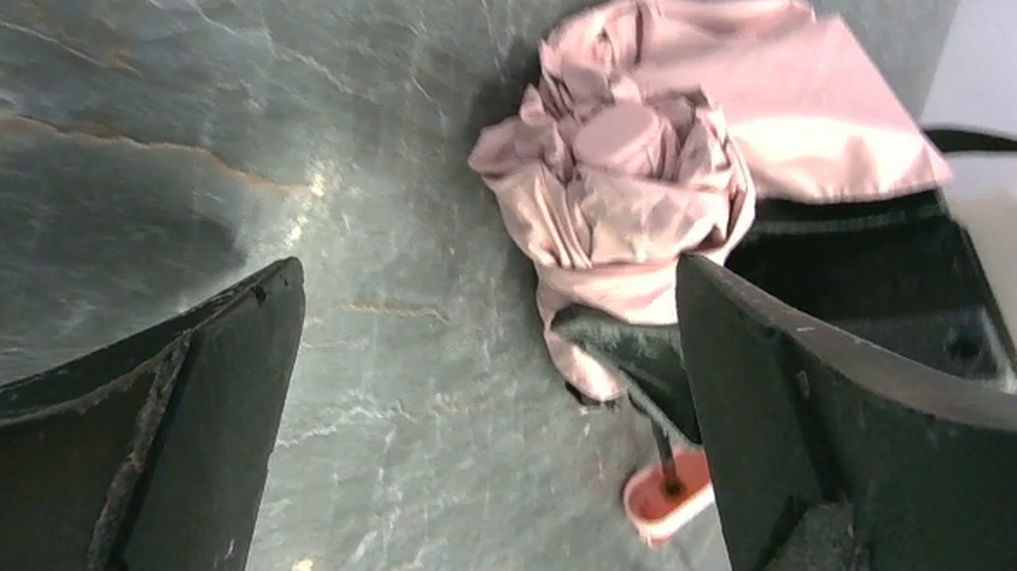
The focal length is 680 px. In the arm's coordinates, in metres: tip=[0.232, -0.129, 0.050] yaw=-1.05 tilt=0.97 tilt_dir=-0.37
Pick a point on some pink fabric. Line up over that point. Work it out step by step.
Pink fabric: at (672, 107)
Spot straight below the gripper: (361, 229)
Error right in the image: about 0.061 m
Error up in the image: about 0.031 m
Image right, in the arm's axes = (cos(yaw), sin(yaw)) = (cos(-1.05), sin(-1.05)) = (0.498, -0.867)
Image up, in the arm's axes = (-sin(yaw), cos(yaw)) = (0.867, 0.498)
Move = error right * image right + error up * image up = 0.061 * (0.498, -0.867) + 0.031 * (0.867, 0.498) = (0.057, -0.037) m
Target = tip + move = (0.232, -0.129) + (0.057, -0.037) = (0.289, -0.166) m
Length of the move = sqrt(0.057^2 + (-0.037)^2) = 0.068 m
Lined up before moving (within 0.02 m)? 0.068 >= 0.02, so no
